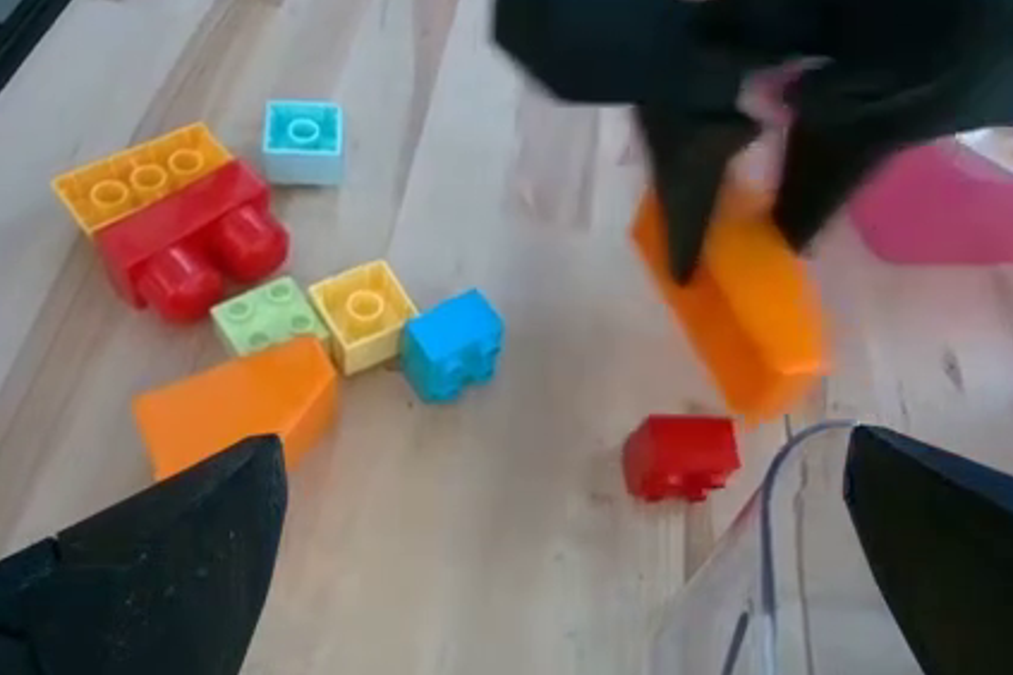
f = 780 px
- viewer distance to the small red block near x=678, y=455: 27.1 cm
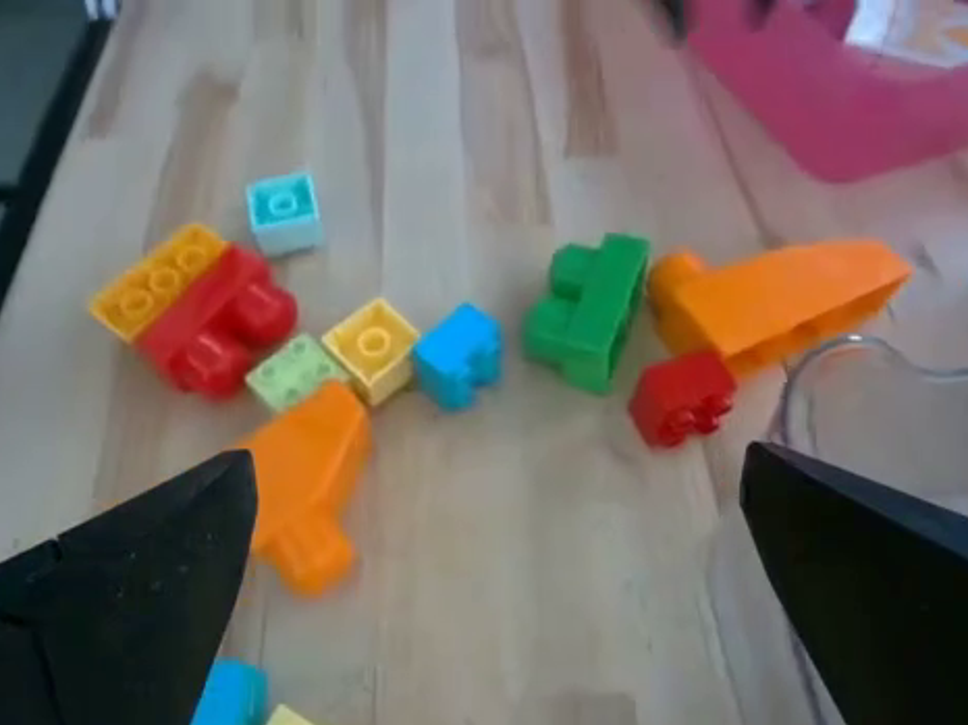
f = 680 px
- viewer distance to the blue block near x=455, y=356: 26.5 cm
